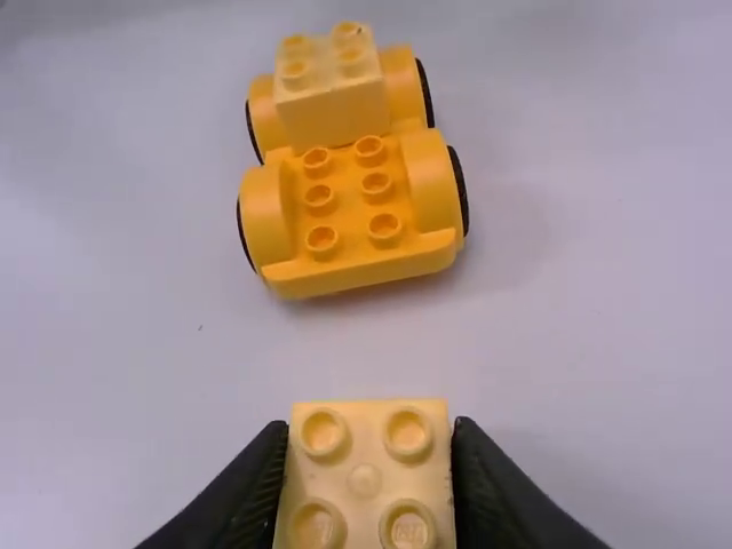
Question: Which direction along the image's vertical axis must the gripper shift to point at the pale yellow brick seen at (332, 97)?
Answer: up

Question: Do I correct left or right to get aligned with the pale yellow brick seen at (332, 97)?
Answer: left

Question: At what distance from the camera does the pale yellow brick seen at (332, 97) appear? No need to be exact.
Answer: about 5 in

